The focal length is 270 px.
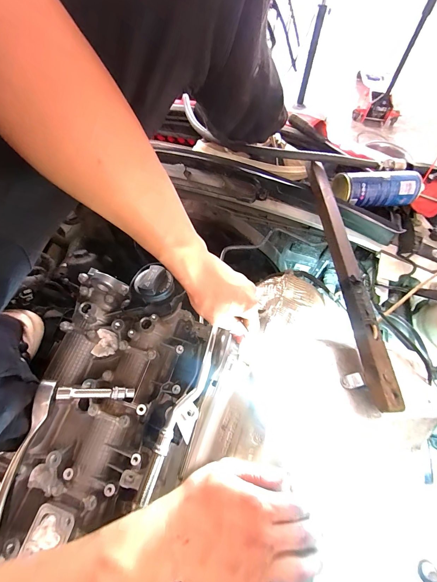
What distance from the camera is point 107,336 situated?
0.414m

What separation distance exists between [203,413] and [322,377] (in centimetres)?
15.5

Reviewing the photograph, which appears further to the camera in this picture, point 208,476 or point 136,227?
point 208,476

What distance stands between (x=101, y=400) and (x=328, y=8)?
94.89 inches

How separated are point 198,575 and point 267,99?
1.699ft

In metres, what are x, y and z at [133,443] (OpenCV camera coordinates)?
(-0.120, 0.213, 0.376)

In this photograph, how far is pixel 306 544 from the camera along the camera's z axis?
0.239 m

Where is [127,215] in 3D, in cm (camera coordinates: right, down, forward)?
(-7.2, -6.0, 21.1)

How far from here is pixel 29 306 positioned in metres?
0.496

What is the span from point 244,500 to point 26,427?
259 mm

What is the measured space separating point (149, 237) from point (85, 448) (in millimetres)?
298

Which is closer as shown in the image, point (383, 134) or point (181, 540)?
point (181, 540)

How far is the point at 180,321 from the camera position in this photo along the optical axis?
443 millimetres

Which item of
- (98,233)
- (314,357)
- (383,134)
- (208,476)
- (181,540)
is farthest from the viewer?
(383,134)

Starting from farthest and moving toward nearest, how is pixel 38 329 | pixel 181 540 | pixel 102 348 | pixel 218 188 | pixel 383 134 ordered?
pixel 383 134
pixel 218 188
pixel 38 329
pixel 102 348
pixel 181 540

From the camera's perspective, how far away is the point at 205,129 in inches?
22.07

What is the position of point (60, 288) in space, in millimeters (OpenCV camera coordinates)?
(-310, -6, 526)

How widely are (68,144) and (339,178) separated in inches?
19.04

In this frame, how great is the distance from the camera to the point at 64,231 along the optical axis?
2.566 ft

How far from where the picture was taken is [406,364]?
388 millimetres

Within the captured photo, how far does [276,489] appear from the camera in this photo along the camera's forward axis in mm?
259

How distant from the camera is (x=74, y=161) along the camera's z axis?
6.75 inches

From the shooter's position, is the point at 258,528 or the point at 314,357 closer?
the point at 258,528
